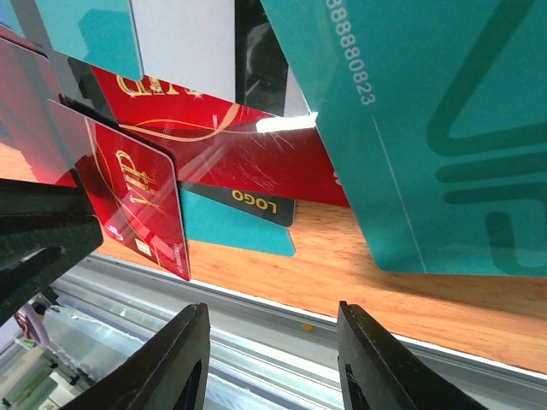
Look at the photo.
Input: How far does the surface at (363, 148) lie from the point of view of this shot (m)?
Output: Roughly 0.072 metres.
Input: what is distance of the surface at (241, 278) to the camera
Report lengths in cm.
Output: 14.0 centimetres.
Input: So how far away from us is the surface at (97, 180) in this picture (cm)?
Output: 14.2 centimetres or so.
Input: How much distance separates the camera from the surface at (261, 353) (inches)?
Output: Somewhere near 7.0 inches.
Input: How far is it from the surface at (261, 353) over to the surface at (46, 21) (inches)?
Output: They're about 6.5 inches apart.
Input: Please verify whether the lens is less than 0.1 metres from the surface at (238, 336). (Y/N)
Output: N
